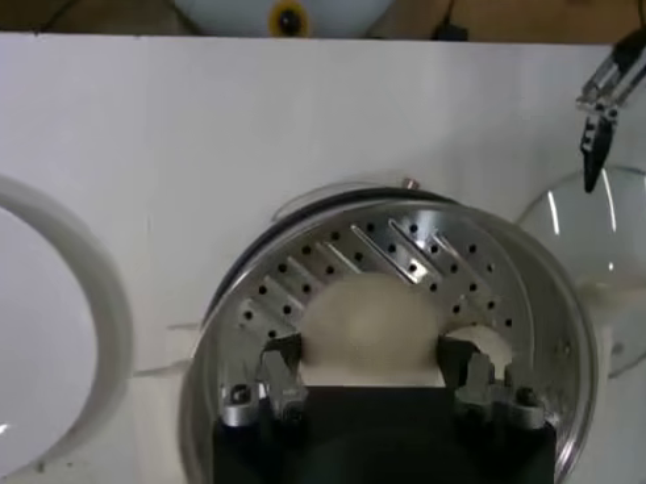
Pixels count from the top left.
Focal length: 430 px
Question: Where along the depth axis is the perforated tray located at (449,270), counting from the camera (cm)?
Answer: Close to 34.8cm.

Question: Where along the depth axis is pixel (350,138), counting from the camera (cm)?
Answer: Close to 46.3cm.

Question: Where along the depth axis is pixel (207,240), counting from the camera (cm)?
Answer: Close to 46.5cm.

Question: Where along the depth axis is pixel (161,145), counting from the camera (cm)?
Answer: Close to 44.3cm.

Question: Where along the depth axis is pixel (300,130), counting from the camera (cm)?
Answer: Close to 45.6cm.

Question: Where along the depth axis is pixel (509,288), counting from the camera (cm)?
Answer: Close to 35.7cm.

